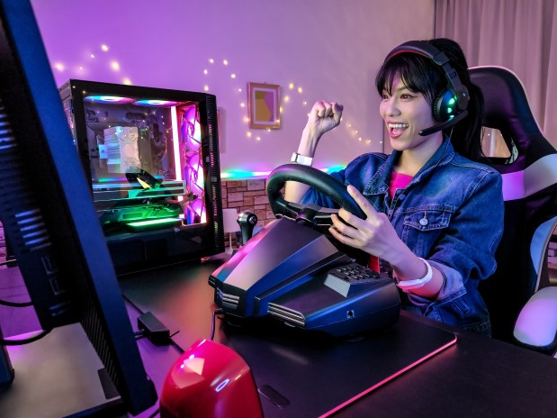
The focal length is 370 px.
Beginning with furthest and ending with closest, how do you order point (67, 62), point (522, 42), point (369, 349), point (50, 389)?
1. point (522, 42)
2. point (67, 62)
3. point (369, 349)
4. point (50, 389)

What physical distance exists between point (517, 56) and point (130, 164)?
3.12m

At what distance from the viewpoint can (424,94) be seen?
974 millimetres

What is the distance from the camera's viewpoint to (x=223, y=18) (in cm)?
230

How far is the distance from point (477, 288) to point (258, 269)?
72 cm

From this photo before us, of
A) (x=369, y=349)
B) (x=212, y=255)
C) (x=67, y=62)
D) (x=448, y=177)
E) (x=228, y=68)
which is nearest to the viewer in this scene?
(x=369, y=349)

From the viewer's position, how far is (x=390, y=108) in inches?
40.0

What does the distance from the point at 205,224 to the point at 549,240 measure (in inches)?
39.4

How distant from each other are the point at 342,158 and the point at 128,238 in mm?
2199

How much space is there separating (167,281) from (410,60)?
85cm

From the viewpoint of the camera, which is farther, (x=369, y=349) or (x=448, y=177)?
(x=448, y=177)

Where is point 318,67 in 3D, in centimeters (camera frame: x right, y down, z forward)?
(30, -107, 278)

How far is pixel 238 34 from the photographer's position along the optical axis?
2371 millimetres

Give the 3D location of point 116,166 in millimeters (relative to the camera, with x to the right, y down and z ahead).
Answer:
(-610, -161, 1388)

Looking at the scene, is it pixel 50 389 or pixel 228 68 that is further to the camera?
pixel 228 68

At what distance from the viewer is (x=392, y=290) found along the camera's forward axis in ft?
1.92

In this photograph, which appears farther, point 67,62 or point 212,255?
point 67,62

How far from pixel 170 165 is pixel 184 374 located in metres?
1.38

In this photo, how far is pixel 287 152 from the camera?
2.70 m

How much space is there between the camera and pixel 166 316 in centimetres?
70

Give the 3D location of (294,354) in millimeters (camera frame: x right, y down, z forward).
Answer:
(23, 209, 531)

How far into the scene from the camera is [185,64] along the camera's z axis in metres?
2.20

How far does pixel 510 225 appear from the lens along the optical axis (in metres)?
1.02
